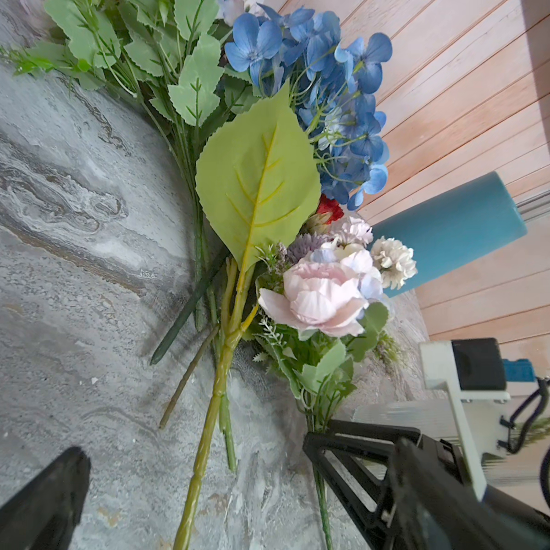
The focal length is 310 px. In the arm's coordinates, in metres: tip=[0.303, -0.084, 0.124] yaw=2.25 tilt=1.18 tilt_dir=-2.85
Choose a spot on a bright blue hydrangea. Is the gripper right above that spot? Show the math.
Bright blue hydrangea: at (335, 96)
Where the gripper would land: (89, 476)
Error right in the image ~ 0.094 m
Error up in the image ~ 0.268 m
Image right, in the arm's axes = (cos(yaw), sin(yaw)) = (cos(2.25), sin(2.25)) = (-0.628, 0.778)
Image up, in the arm's axes = (-sin(yaw), cos(yaw)) = (-0.778, -0.628)
Move = error right * image right + error up * image up = 0.094 * (-0.628, 0.778) + 0.268 * (-0.778, -0.628) = (-0.268, -0.095) m
Goal = tip + move = (0.303, -0.084) + (-0.268, -0.095) = (0.035, -0.179) m
Distance to move = sqrt((-0.268)**2 + (-0.095)**2) = 0.284 m
Lined up (within 0.02 m)? 0.284 >= 0.02, so no
